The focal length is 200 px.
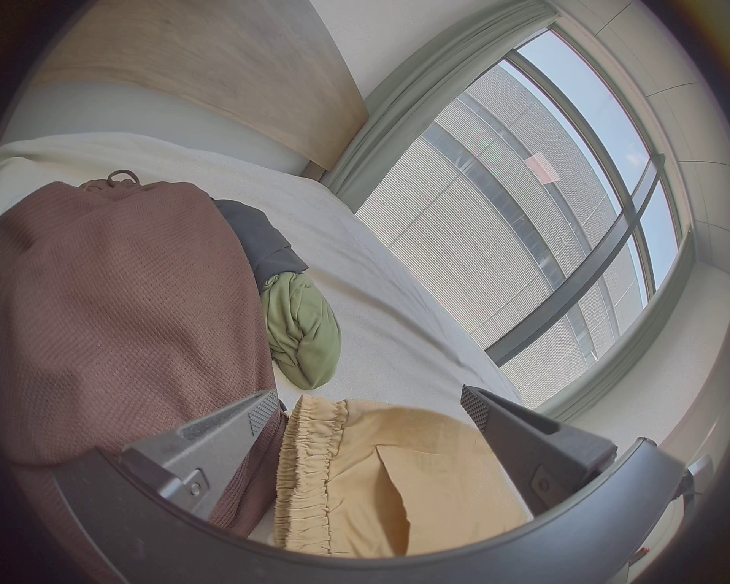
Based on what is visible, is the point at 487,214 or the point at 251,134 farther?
the point at 487,214

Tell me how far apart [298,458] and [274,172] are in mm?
734

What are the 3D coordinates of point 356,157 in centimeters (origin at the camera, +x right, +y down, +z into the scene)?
(-4.9, -71.6, 91.5)

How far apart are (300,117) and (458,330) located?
1162mm

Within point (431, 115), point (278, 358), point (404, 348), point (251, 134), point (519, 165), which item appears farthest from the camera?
point (519, 165)

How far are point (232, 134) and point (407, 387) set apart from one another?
79.7 centimetres

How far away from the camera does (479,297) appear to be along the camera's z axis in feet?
3.867

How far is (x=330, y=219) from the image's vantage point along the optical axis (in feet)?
2.058

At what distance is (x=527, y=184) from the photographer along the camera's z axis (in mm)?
897

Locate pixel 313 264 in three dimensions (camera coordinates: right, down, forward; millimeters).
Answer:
(-91, -49, 337)

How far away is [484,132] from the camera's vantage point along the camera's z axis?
852 millimetres

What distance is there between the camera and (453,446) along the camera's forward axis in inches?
8.10

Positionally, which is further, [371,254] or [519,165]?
[519,165]

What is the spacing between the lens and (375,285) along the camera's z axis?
49.4cm

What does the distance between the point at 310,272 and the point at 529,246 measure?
1.343 m

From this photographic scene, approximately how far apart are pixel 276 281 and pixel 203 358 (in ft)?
0.360

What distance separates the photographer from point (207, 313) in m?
0.111

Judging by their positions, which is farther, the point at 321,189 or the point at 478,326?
the point at 478,326

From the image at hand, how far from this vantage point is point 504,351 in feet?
3.761

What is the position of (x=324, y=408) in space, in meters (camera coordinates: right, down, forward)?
(-0.026, 0.074, 0.113)

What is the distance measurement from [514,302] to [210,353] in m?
1.519

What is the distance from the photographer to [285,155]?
695mm

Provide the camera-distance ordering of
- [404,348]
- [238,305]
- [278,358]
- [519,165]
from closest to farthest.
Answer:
1. [238,305]
2. [278,358]
3. [404,348]
4. [519,165]
